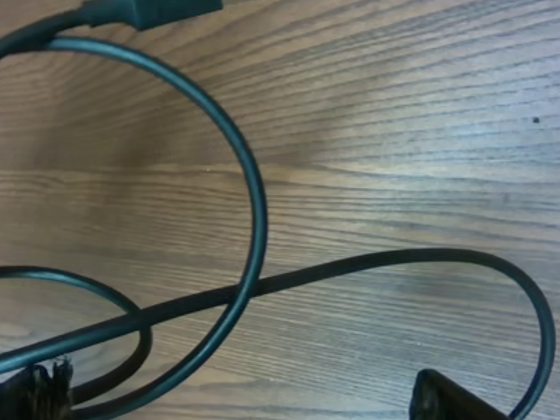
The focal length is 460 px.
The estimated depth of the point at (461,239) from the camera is 29.4 centimeters.
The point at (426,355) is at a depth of 30.4 centimeters.
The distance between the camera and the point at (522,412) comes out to 27.9 centimeters.
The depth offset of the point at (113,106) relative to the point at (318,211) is 6.8 centimeters.
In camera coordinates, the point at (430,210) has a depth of 30.0 centimeters.
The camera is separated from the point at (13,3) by 44.2 centimeters.
